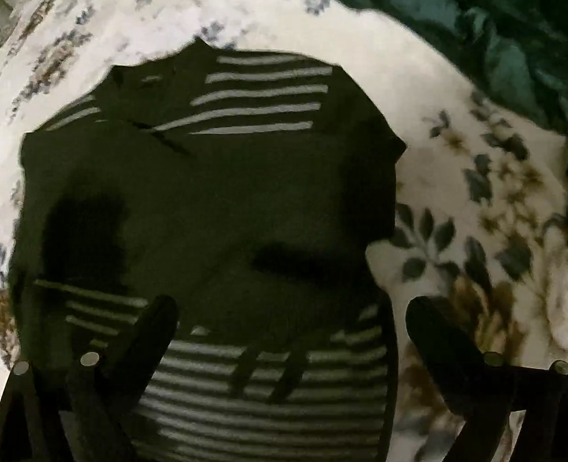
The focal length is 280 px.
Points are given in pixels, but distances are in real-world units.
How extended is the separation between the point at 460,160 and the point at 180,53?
0.331 metres

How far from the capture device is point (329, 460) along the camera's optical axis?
0.207m

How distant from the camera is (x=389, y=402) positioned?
0.210m

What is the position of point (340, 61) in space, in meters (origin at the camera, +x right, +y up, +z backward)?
(0.060, 0.179, -0.259)

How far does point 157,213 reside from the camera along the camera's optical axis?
0.820ft

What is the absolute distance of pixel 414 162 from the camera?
0.790 ft

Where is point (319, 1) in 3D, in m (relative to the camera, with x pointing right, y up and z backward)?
(0.043, 0.288, -0.270)

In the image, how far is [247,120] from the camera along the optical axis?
9.88 inches

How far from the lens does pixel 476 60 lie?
229 millimetres

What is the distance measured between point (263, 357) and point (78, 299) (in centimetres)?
22.2

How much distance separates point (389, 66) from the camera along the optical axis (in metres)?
0.253

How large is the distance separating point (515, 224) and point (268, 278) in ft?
0.824

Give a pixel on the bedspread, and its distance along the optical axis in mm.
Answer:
(477, 204), 228 mm

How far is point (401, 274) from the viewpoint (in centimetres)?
22.9
